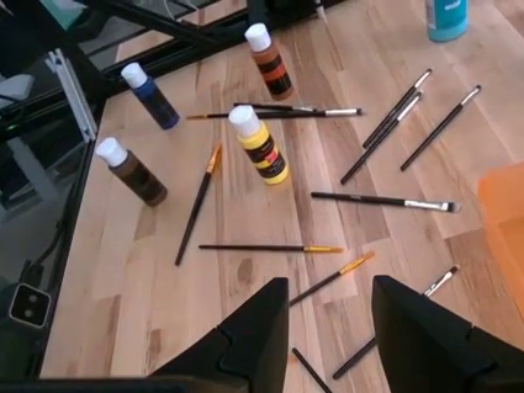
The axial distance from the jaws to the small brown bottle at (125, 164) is 35.7 centimetres.
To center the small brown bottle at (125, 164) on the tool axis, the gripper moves 21.1 centimetres left and 4.4 centimetres down.
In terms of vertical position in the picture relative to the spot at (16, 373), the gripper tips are further up.
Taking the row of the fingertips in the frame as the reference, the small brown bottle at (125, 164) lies above it.
